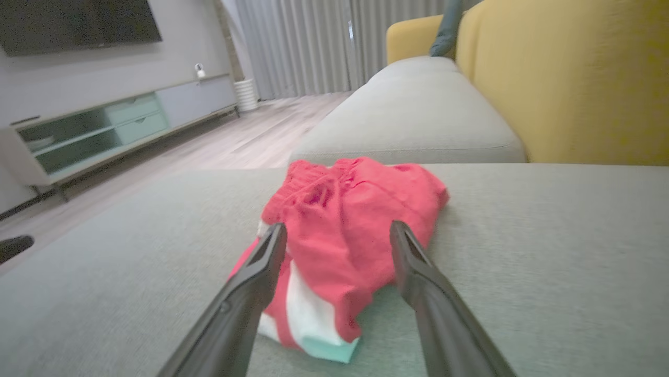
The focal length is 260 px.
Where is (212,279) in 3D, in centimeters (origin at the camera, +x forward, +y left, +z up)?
(24.0, 11.4, -6.5)

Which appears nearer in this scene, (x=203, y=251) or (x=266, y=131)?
(x=203, y=251)

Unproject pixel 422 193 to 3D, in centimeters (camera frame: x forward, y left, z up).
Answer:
(21.2, -7.2, 1.3)

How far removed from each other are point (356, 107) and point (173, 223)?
0.68 metres

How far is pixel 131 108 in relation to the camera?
1.94 m

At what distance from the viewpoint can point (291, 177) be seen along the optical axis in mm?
212

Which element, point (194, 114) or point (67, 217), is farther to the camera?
point (194, 114)

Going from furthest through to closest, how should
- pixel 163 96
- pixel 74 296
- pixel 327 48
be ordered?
pixel 327 48 > pixel 163 96 > pixel 74 296

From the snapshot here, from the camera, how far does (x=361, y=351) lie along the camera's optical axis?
0.536ft

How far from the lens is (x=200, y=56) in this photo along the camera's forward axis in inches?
112.20

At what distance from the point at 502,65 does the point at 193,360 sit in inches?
40.29

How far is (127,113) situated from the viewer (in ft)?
6.26

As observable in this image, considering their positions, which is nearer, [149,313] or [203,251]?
[149,313]

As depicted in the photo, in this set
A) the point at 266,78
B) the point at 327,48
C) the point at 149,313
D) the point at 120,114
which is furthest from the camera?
the point at 266,78

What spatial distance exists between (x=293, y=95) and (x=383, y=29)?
1502 mm

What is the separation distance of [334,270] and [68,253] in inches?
15.86

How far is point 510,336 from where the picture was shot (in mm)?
154

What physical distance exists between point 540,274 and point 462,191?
130 mm

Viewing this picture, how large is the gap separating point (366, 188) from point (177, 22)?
11.218 ft

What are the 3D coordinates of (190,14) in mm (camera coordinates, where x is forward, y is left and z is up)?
(2666, 1544, 2087)

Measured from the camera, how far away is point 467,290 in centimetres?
18.4

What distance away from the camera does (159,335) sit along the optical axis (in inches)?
7.93

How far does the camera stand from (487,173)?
0.33 meters
